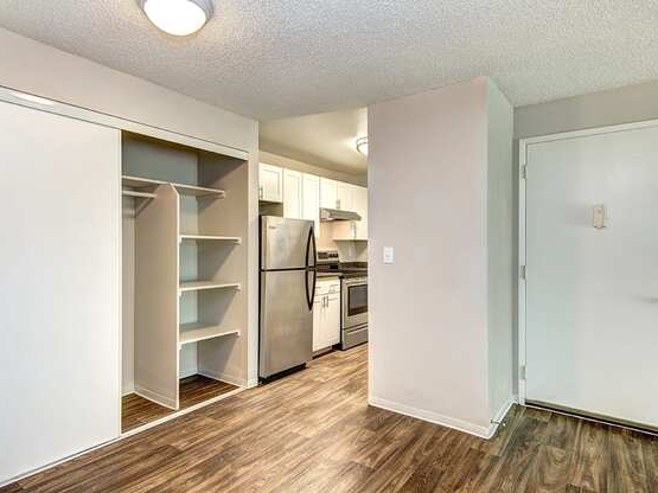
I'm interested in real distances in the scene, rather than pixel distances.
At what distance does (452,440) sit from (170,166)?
10.5 feet

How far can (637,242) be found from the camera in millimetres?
2840

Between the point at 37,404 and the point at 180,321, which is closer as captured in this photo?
the point at 37,404

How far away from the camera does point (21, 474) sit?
6.71 feet

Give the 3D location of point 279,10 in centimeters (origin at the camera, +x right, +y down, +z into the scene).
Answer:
(-25, -115, 185)

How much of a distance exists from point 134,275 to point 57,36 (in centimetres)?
190

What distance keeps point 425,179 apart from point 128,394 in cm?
303

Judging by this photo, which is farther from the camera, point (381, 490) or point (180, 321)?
point (180, 321)

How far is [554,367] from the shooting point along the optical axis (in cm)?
315

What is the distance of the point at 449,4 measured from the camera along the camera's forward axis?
6.04 ft

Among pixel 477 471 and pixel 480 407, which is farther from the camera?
pixel 480 407

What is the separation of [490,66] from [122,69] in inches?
94.1

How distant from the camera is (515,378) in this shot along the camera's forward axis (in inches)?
130

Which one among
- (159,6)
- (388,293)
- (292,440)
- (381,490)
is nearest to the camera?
(159,6)

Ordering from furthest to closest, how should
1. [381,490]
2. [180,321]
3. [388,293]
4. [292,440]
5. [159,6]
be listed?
[180,321], [388,293], [292,440], [381,490], [159,6]

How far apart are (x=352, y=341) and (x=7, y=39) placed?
4.35 metres

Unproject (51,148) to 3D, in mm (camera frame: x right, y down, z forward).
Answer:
(-1632, -574, 2161)

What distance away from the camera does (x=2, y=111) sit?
1975 mm

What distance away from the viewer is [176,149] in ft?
11.6

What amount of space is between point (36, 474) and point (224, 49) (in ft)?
8.79

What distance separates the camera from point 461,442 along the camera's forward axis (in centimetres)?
259

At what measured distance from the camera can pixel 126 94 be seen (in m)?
2.53

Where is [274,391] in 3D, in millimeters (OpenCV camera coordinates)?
(-495, 1303, 3416)
